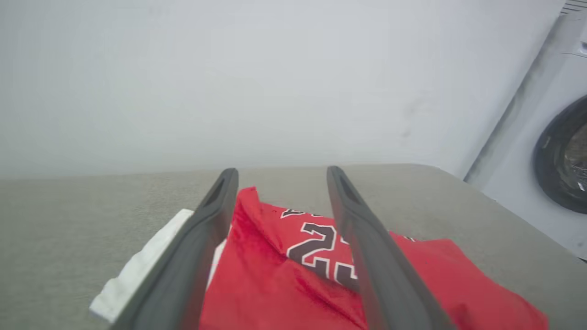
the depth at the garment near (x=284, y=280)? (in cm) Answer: approx. 21.2 cm
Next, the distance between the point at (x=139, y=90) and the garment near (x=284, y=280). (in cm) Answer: approx. 47.0 cm
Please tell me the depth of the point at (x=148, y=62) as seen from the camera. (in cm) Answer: approx. 44.1 cm
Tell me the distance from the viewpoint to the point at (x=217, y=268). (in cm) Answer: approx. 21.3 cm
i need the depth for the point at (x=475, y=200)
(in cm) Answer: approx. 48.3 cm
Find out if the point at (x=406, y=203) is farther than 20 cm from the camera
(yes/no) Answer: yes
